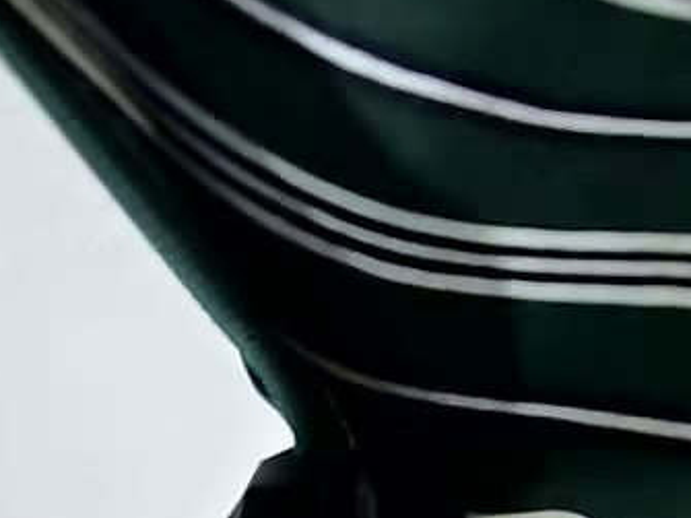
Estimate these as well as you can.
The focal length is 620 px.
Q: Say the depth of the point at 118,133. (in centimetres)
A: about 11.9 centimetres
Q: Length of the straight line joining the point at 335,29 and the point at 118,133, in centimetres?
A: about 4.2 centimetres
Q: Calculate the distance from the T-shirt at 621,207 to the point at 531,370. (in centimetres)
A: about 3.1 centimetres
Q: How far does the camera sit from the T-shirt at 621,207, in centimetres?
A: about 11.2 centimetres
Q: Is the camera more than 30 centimetres away from the point at 335,29?
A: no
Q: Based on this photo, what's the distance between the point at 236,135 and the point at 438,36, in centimetres?
A: about 3.7 centimetres
Q: How far do you reckon the point at 262,114 is from the point at 508,300, in centimetres?
A: about 5.3 centimetres
Q: Say the depth of the point at 438,36. (in centimetres)
A: about 11.3 centimetres
